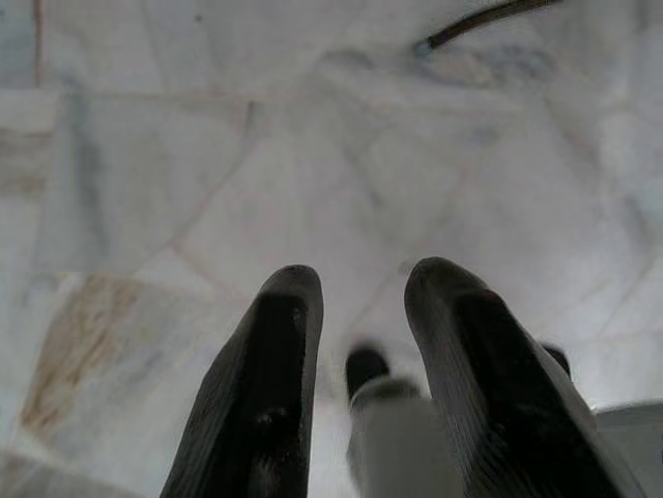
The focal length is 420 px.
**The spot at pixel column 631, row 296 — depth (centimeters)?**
66.9 centimeters.

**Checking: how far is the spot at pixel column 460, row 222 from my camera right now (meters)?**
0.687 meters.

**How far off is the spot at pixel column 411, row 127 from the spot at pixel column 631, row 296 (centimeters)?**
44.3 centimeters.

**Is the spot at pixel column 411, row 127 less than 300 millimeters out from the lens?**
Nope.

